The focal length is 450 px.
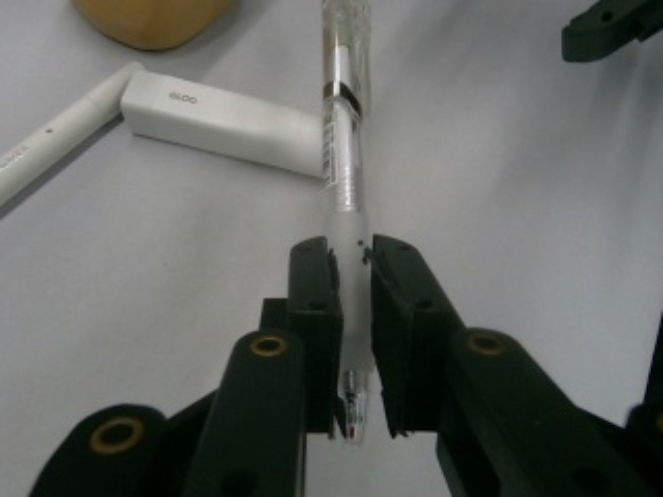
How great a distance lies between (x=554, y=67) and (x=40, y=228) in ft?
0.83

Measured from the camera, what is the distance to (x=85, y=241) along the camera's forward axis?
6.22 inches

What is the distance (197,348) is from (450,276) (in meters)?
0.10

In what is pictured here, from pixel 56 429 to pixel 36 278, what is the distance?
52mm

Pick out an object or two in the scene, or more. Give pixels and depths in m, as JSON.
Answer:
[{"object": "white marker", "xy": [220, 123], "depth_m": 0.166}, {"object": "white table", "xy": [73, 311], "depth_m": 0.148}]

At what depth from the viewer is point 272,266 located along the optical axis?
0.17 m

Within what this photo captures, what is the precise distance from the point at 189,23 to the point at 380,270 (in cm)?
15.7

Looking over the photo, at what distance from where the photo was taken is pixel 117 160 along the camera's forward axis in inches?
6.80

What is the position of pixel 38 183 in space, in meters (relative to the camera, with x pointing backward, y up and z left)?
(-0.162, 0.025, 0.111)

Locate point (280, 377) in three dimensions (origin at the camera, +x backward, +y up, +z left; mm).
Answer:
(-62, -18, 7)

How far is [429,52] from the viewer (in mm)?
230

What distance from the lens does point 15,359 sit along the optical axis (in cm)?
13.9

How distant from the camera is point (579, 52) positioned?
0.15 metres

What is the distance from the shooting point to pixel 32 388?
137 mm

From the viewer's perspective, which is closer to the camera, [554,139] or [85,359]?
[85,359]

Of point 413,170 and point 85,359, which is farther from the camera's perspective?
point 413,170

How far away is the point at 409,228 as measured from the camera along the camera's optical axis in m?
0.19

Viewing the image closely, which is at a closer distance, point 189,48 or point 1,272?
point 1,272
